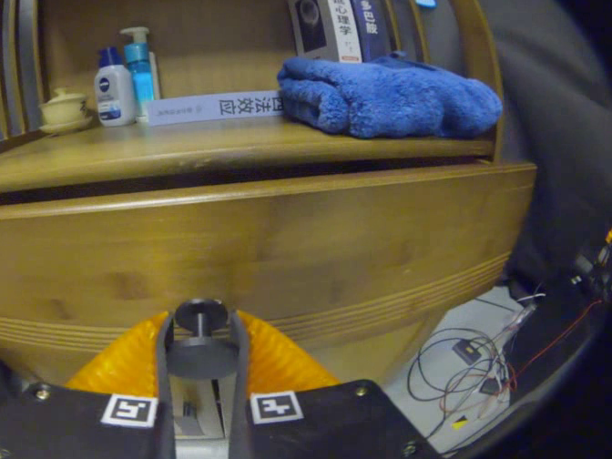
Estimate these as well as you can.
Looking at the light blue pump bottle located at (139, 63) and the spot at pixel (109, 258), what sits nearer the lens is the spot at pixel (109, 258).
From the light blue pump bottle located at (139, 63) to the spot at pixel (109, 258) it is 37.3 cm.
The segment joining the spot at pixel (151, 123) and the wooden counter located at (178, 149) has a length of 18.8 cm.
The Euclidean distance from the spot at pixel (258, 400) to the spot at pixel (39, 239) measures 13.5 cm.
